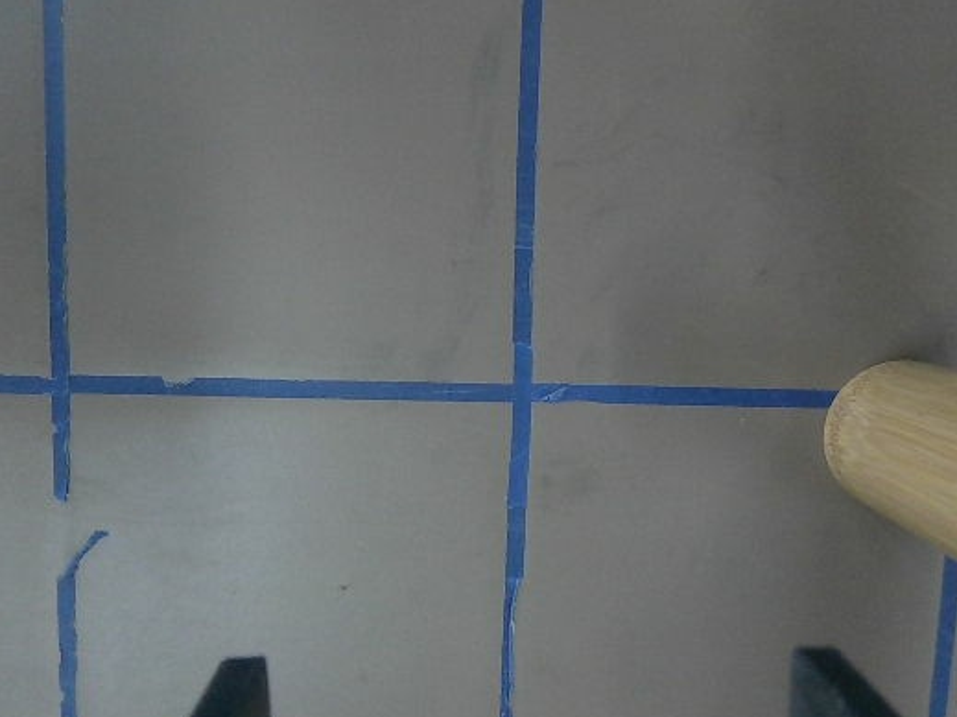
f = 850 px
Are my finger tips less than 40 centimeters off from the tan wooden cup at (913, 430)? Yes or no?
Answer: yes
